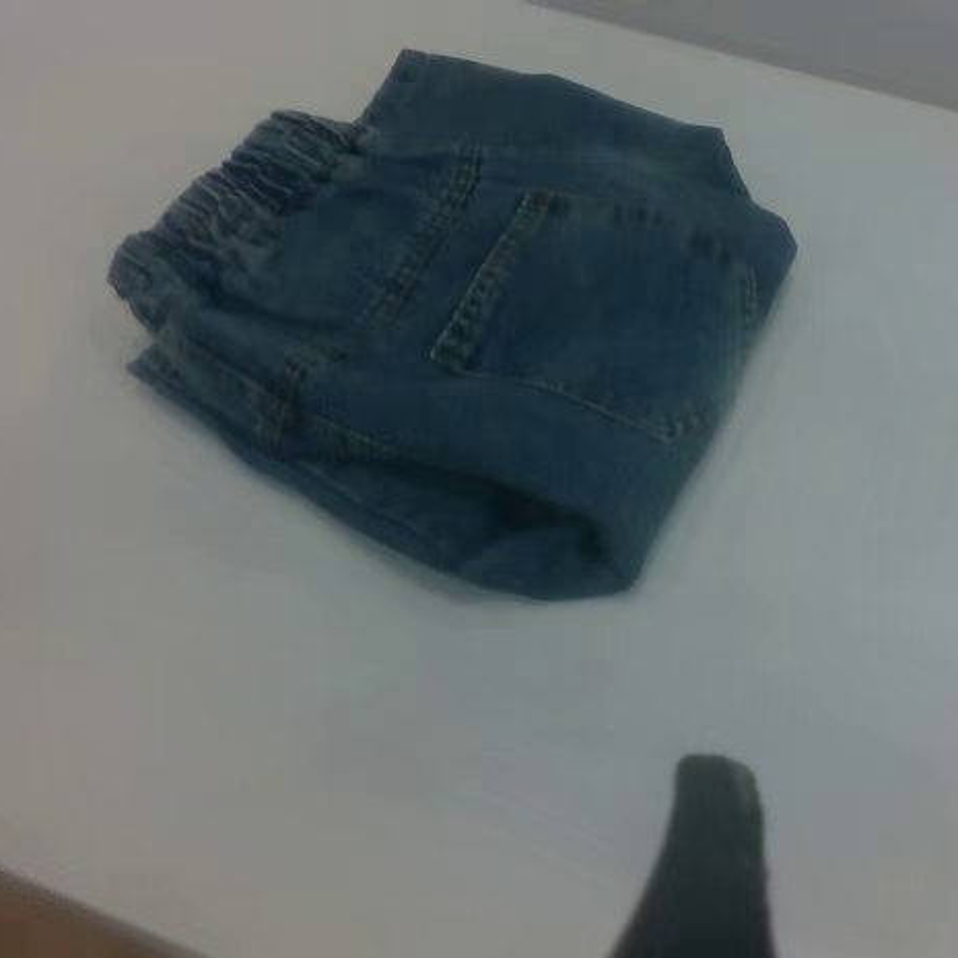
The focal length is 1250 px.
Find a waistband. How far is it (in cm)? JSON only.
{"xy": [437, 97], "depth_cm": 68.2}
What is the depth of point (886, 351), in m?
0.611
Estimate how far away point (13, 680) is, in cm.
49.4
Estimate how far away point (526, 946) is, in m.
0.438
